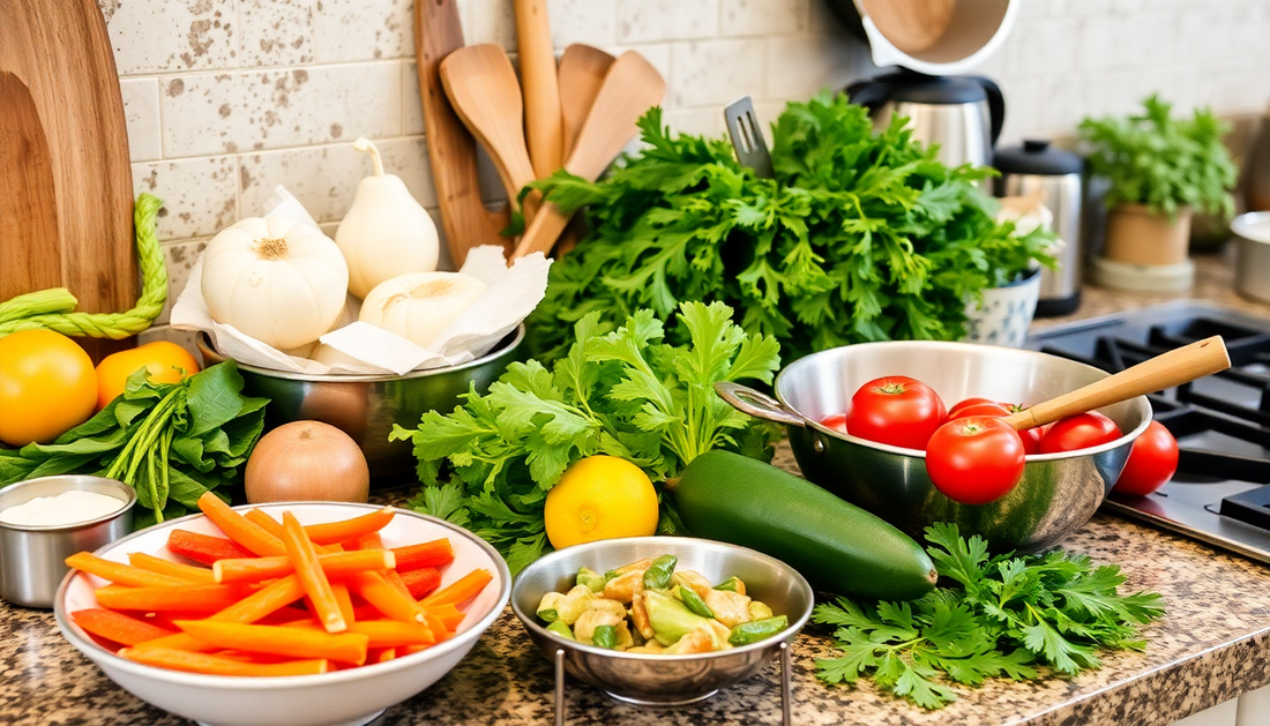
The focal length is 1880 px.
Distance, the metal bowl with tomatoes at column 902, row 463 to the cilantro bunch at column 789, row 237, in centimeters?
28.7 cm
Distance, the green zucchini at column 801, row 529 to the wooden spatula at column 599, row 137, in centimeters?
48.8 cm
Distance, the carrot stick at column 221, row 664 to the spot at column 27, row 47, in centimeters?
50.2 cm
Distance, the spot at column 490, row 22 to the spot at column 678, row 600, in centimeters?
60.0 cm
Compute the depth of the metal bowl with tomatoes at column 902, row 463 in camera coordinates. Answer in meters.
1.156 m
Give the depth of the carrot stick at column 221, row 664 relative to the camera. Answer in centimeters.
99.2 cm
